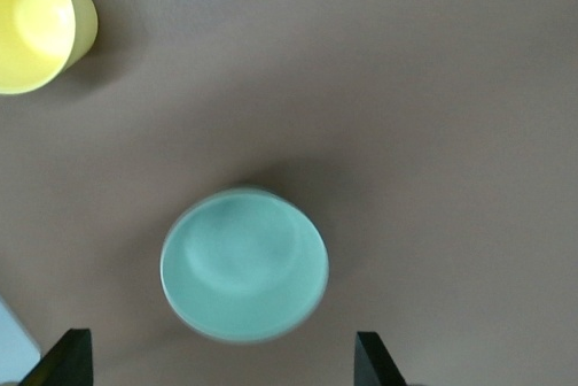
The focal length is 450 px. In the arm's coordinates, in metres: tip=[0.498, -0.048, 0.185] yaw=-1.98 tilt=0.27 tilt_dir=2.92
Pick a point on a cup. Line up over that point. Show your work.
Cup: at (4, 18)
Spot straight below the gripper: (226, 169)
Offset right in the image ≈ -0.130 m
Offset up in the image ≈ 0.112 m
Image right, in the arm's axes = (cos(yaw), sin(yaw)) = (cos(-1.98), sin(-1.98)) = (-0.398, -0.917)
Image up, in the arm's axes = (-sin(yaw), cos(yaw)) = (0.917, -0.398)
Move = offset right × image right + offset up × image up = -0.130 × (-0.398, -0.917) + 0.112 × (0.917, -0.398) = (0.154, 0.075) m
New position = tip + move = (0.498, -0.048) + (0.154, 0.075) = (0.652, 0.027) m
Distance to move = √(0.154² + 0.075²) = 0.171 m
Lined up before moving (within 0.02 m)? 0.171 ≥ 0.02, so no
